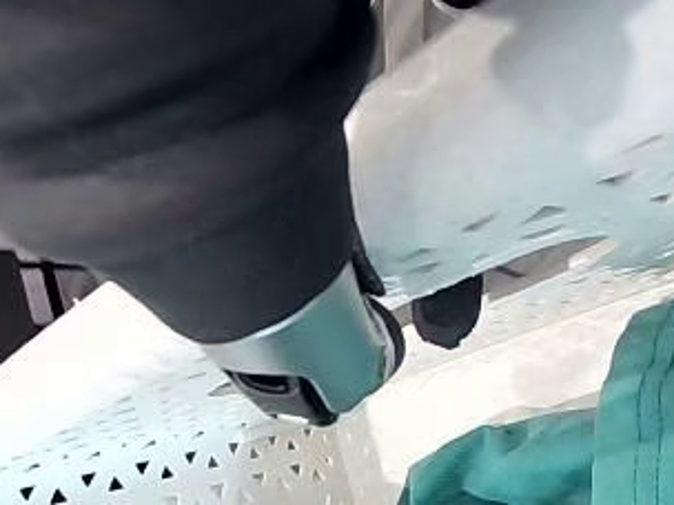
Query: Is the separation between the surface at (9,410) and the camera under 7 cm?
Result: No.
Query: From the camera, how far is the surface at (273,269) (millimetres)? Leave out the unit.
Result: 67
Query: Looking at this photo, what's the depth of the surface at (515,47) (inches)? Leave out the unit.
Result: 2.8
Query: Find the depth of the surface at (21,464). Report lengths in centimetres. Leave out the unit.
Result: 18.5
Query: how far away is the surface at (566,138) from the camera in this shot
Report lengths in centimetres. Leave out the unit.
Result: 7.6
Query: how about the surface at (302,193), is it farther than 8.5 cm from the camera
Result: No.
